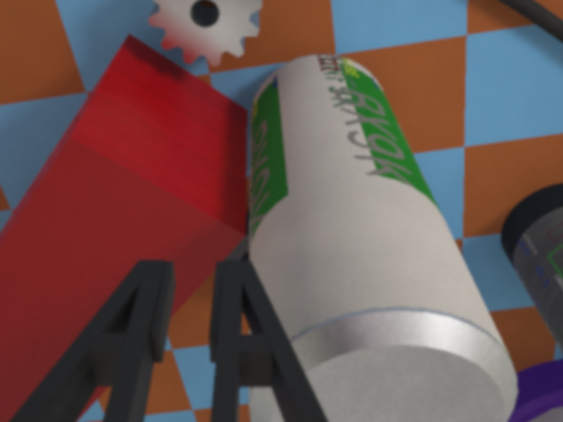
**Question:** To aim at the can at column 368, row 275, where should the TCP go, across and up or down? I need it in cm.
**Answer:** 3.1cm right, 1.5cm down

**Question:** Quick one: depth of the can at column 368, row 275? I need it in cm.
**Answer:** 11.0cm

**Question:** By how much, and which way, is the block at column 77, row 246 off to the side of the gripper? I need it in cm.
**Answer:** 4.1cm left

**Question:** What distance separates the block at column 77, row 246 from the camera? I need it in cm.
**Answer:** 16.0cm

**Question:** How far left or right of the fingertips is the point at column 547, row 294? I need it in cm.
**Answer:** 11.8cm right

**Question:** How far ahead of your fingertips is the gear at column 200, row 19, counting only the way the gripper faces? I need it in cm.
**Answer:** 12.0cm

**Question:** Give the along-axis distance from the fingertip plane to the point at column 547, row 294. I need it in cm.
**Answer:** 9.2cm

